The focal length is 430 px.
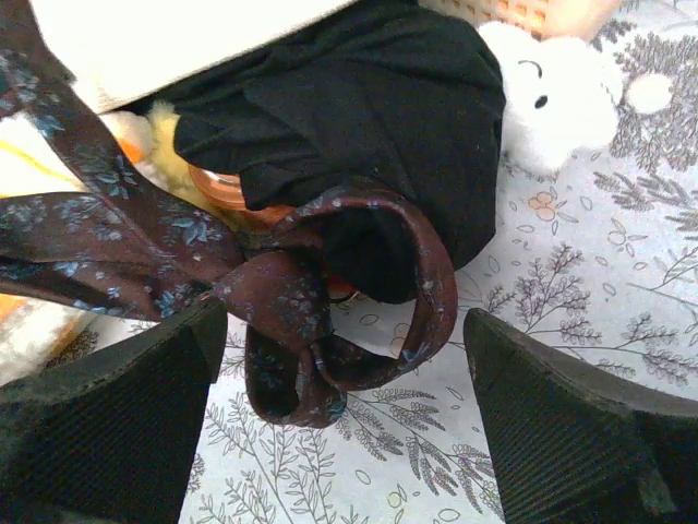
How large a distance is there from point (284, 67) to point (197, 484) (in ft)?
0.690

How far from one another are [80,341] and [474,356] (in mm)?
215

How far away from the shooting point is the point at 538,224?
0.774ft

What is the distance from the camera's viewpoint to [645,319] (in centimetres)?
20.4

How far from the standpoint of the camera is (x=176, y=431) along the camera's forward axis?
0.110 m

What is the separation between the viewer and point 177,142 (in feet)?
0.656

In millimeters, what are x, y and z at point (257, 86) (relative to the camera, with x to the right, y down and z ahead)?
(-41, -82, 190)

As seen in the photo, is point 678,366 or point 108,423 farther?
point 678,366

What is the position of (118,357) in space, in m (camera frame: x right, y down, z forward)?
(-0.051, 0.020, 0.093)

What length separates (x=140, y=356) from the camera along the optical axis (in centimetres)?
9.3

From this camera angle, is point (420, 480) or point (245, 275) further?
point (420, 480)

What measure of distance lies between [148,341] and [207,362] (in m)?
0.033

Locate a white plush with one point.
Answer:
[556,94]

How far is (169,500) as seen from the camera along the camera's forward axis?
0.108 metres

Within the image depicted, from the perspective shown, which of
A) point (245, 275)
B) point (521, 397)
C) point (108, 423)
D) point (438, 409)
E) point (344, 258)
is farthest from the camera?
point (438, 409)

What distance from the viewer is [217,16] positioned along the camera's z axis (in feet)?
0.635

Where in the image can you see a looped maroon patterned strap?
(326,316)

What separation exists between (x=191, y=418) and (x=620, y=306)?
203mm

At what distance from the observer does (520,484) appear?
10.1 centimetres
